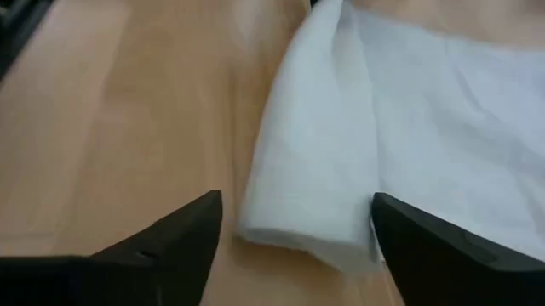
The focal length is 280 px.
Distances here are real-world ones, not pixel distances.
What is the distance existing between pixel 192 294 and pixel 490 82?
11.13 inches

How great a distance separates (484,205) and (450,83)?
111 millimetres

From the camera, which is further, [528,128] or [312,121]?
[528,128]

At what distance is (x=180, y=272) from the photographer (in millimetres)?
68

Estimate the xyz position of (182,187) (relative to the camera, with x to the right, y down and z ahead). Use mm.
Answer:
(-42, 15, 126)

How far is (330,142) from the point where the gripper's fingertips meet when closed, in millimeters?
32

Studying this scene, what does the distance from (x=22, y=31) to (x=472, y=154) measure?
11.26 inches

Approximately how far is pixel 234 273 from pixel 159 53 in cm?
14.3

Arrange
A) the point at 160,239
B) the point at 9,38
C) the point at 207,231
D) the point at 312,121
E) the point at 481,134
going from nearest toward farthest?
the point at 160,239 → the point at 207,231 → the point at 312,121 → the point at 9,38 → the point at 481,134

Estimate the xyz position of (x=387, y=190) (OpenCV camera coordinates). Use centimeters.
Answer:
(5.8, 1.9, 14.3)

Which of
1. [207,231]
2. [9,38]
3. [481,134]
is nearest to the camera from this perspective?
[207,231]

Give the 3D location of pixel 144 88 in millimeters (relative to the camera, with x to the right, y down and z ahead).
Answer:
(-74, -37, 156)

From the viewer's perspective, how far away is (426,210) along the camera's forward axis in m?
0.143

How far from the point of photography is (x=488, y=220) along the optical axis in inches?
5.90

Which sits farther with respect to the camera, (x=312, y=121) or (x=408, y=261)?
(x=312, y=121)

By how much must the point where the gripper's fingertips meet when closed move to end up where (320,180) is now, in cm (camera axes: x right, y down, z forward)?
(0.8, -0.8, 0.1)

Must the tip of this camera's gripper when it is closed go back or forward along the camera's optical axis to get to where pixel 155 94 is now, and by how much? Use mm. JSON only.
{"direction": "forward", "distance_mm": 46}

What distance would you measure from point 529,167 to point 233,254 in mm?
200

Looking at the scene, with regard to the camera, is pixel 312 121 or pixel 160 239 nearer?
pixel 160 239

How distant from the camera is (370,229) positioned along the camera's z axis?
104mm

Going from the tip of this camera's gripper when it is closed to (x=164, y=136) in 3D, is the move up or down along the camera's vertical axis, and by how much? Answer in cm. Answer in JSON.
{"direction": "up", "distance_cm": 2.7}

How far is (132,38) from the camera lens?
18.0 centimetres

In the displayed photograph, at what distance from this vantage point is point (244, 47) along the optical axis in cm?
20.2

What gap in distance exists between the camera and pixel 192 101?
158 mm

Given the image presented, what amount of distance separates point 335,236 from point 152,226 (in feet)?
0.200

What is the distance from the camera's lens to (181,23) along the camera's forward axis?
20.3cm

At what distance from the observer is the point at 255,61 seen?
0.194 metres
